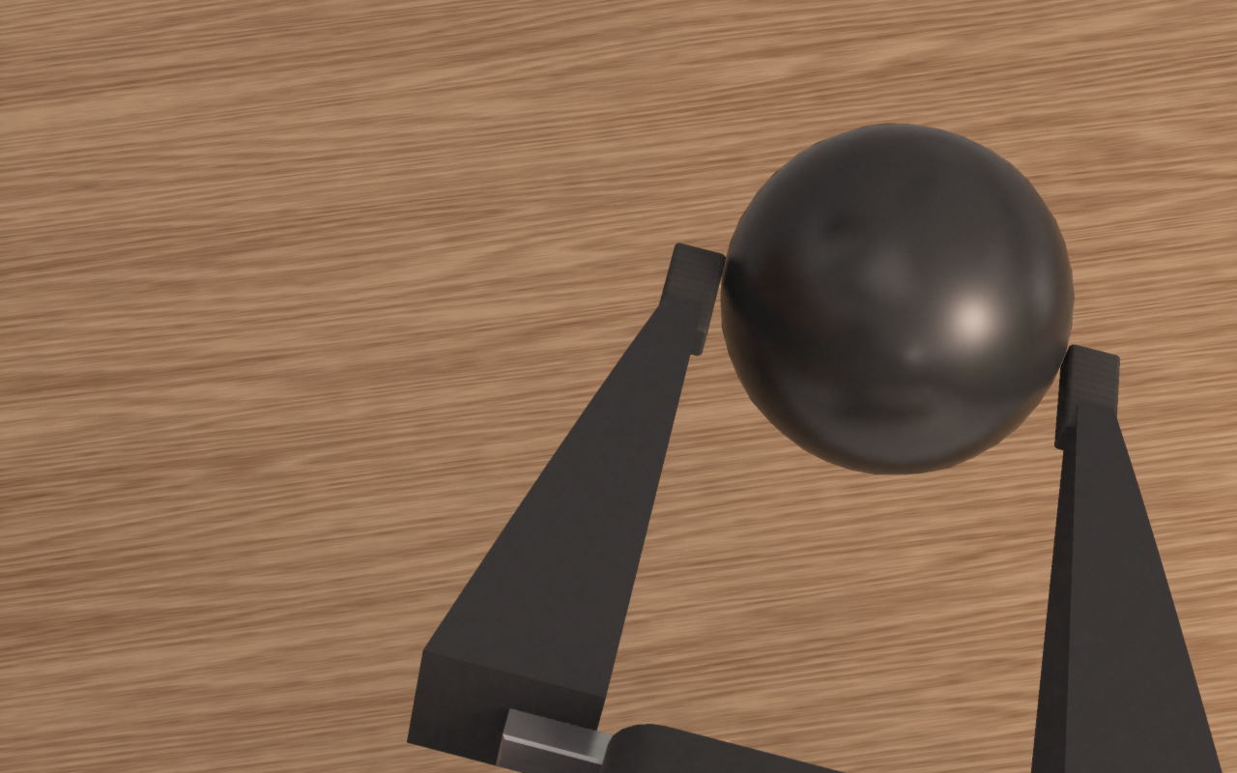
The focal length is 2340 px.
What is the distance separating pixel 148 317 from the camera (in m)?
2.30

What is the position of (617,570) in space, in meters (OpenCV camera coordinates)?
(0.000, 0.029, 0.373)

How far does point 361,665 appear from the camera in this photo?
199.2 cm

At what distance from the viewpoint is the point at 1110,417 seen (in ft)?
1.40

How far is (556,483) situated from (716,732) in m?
1.56

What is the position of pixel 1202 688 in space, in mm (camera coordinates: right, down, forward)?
(477, 247, 1912)

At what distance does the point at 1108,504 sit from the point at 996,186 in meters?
0.06

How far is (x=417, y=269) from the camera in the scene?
2321 mm

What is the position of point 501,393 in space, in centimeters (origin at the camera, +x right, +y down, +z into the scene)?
(-11.0, 0.7, 219.6)

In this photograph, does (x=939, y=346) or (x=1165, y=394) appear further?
(x=1165, y=394)

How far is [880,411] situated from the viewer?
419 mm

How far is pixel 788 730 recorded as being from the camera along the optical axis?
191.4cm

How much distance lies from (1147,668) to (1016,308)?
0.238 feet

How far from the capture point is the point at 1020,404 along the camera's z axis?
428 mm

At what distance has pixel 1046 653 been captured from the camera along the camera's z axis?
1.300 feet

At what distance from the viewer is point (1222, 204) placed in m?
2.30

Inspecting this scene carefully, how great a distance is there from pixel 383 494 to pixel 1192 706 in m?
1.78

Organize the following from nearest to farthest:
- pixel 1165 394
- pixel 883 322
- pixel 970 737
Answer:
pixel 883 322 < pixel 970 737 < pixel 1165 394

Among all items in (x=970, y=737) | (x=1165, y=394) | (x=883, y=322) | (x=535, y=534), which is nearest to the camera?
(x=535, y=534)

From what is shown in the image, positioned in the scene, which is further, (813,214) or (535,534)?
(813,214)

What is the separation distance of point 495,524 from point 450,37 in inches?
27.66

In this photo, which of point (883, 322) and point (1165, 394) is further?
point (1165, 394)

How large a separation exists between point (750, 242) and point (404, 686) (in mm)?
1581
